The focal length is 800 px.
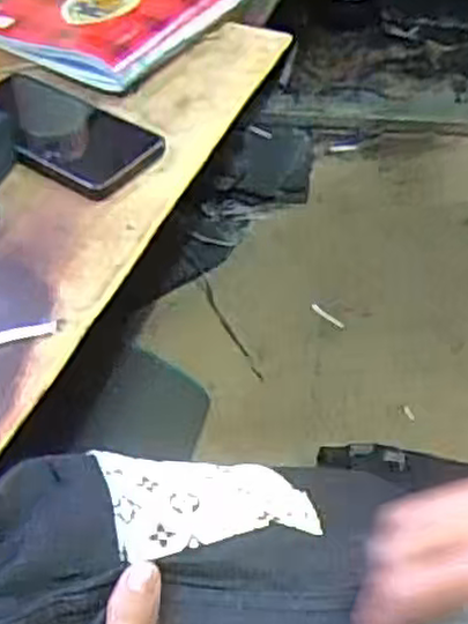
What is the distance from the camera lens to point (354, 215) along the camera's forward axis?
1800 mm

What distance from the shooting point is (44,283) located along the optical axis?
52.9 cm

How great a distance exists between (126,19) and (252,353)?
884 millimetres

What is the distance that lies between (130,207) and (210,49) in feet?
0.650

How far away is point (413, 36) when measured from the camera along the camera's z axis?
85.84 inches

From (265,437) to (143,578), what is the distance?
1066mm

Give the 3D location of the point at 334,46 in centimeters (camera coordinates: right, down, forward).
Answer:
(22.8, -61.1, 211.3)

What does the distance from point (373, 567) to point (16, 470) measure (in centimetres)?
19.0

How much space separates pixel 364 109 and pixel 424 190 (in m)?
0.266

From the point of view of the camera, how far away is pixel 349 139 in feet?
6.322

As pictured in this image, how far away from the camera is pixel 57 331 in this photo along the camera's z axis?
0.495 meters

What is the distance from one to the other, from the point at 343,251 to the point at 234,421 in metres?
0.501

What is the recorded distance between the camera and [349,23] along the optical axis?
7.076 feet

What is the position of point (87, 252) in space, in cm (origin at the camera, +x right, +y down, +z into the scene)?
(-10.0, -3.8, 54.7)

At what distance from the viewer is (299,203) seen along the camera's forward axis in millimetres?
1792

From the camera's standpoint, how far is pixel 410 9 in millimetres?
2227

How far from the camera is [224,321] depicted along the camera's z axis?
156.1 cm

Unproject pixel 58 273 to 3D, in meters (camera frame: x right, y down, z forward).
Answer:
(-0.118, -0.024, 0.537)
